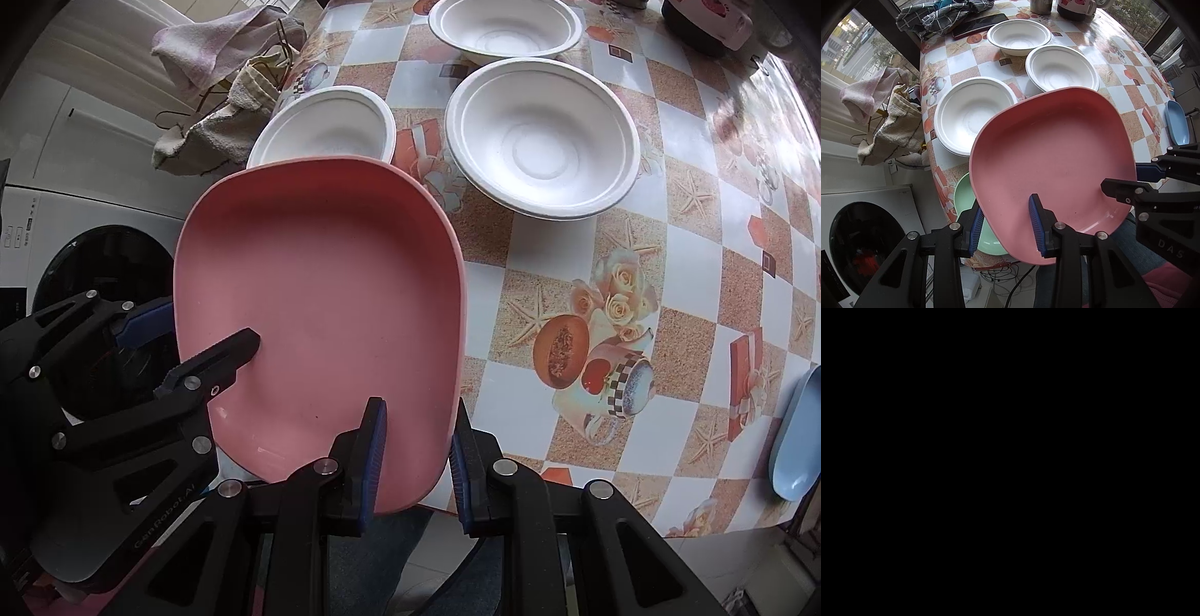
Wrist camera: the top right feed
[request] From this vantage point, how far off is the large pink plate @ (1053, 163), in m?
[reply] It's 0.13 metres away.
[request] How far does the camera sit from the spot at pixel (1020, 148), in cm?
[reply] Somewhere near 13 centimetres.
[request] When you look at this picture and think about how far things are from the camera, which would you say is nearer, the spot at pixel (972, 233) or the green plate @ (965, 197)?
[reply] Should be the spot at pixel (972, 233).
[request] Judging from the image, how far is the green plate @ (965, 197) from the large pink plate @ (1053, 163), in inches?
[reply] approx 6 inches
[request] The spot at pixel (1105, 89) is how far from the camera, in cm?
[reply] Somewhere near 23 centimetres.
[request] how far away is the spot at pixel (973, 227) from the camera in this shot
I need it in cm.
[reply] The camera is 8 centimetres from the spot at pixel (973, 227).
